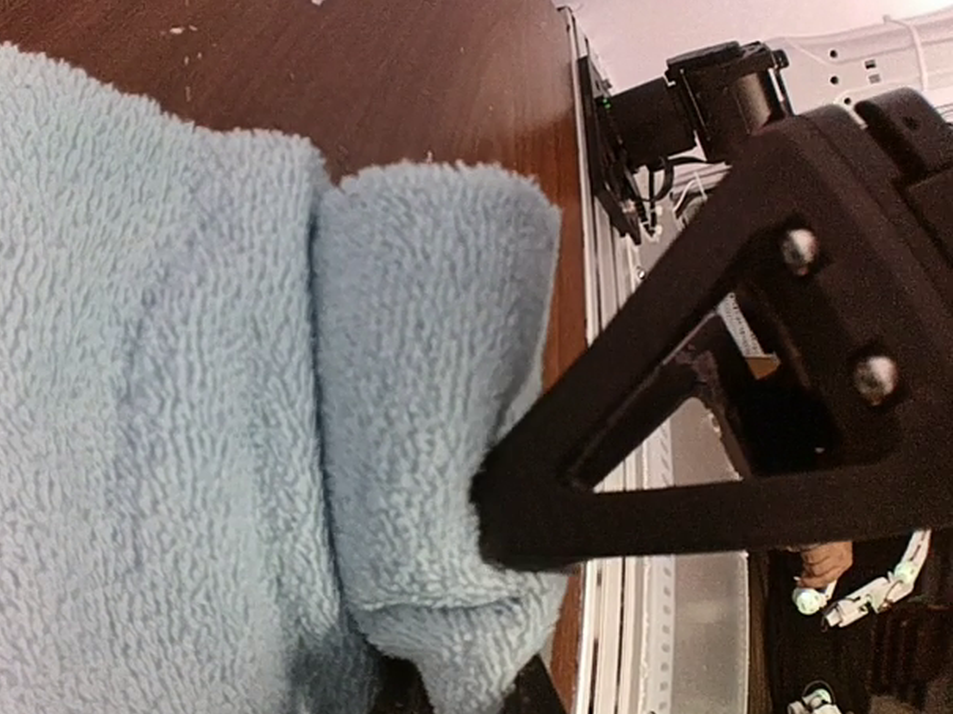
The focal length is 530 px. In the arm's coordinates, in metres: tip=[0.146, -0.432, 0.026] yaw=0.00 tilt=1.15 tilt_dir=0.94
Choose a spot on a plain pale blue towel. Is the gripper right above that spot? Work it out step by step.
Plain pale blue towel: pixel (237, 375)
Going straight down, the gripper lands at: (427, 662)
Error right in the image ≈ -0.053 m
Error up in the image ≈ 0.043 m
Image right, in the arm's axes = (cos(yaw), sin(yaw)) = (cos(0.00), sin(0.00)) = (1.000, 0.000)
Image up, in the arm's axes = (-sin(yaw), cos(yaw)) = (0.000, 1.000)
Move = error right × image right + error up × image up = -0.053 × (1.000, 0.000) + 0.043 × (0.000, 1.000) = (-0.053, 0.043) m
New position = tip + move = (0.146, -0.432) + (-0.053, 0.043) = (0.093, -0.389) m
Distance to move = √((-0.053)² + 0.043²) = 0.068 m
Lined up (within 0.02 m)? 0.068 ≥ 0.02, so no
